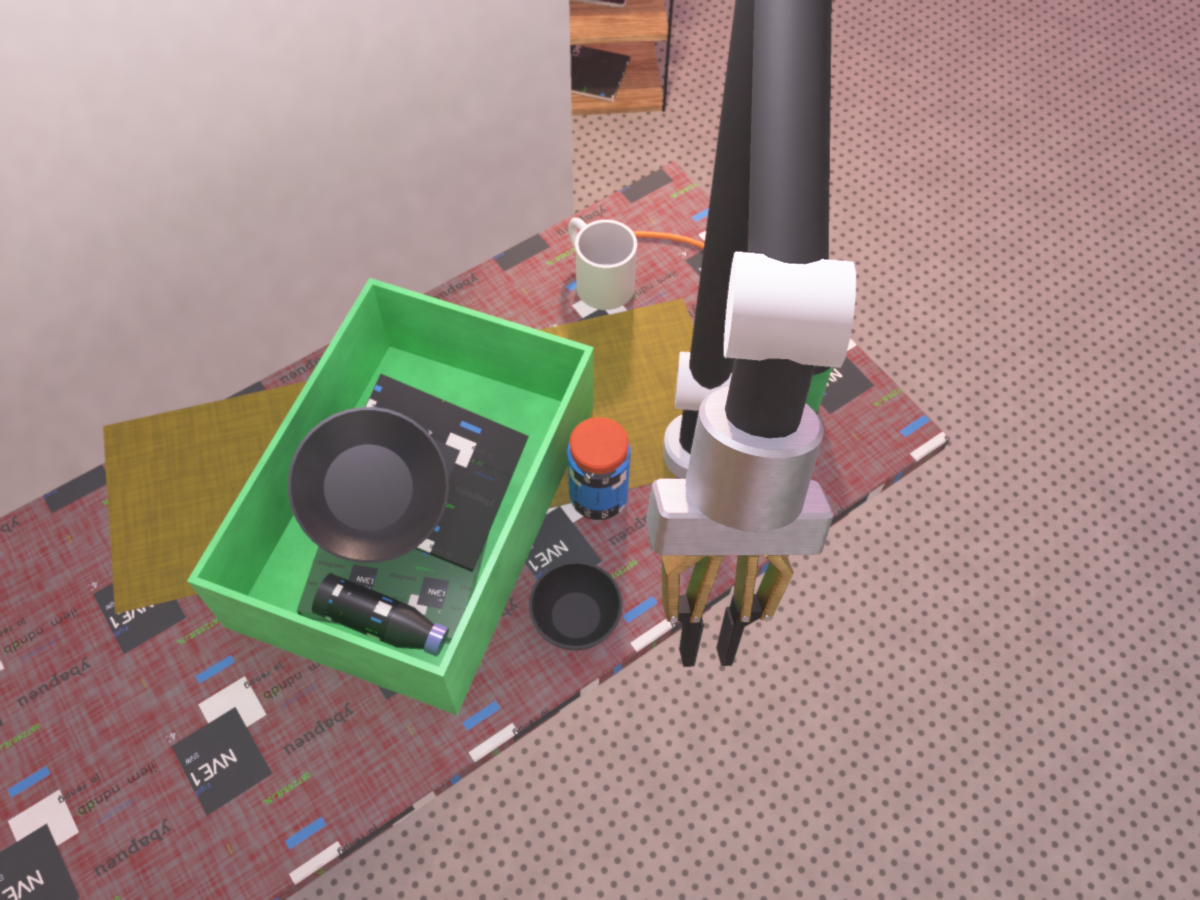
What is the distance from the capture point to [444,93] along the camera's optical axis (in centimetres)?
149.2

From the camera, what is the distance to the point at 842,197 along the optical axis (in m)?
2.557

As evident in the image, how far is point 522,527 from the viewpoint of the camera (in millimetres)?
1109

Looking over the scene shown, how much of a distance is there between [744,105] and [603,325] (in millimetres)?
538

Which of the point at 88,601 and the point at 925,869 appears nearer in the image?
the point at 88,601

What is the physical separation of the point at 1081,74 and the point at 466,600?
2.373 meters

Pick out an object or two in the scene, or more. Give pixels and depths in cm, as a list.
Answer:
- jar (598, 468): 109.8 cm
- bottle (377, 615): 107.3 cm

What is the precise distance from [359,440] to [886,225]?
173.5cm

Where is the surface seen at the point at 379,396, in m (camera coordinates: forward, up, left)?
(1.133, 0.055, 0.225)

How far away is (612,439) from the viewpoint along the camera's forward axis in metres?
1.112

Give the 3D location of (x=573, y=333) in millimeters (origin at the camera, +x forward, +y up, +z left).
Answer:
(1321, 138, 32)

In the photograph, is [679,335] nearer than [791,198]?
No

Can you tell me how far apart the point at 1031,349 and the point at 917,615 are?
68.1 centimetres

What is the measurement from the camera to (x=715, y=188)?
35.04 inches

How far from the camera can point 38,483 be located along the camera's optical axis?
5.179 ft

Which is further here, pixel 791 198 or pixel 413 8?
pixel 413 8

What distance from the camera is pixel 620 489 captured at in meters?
1.151

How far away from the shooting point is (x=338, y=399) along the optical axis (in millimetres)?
1214
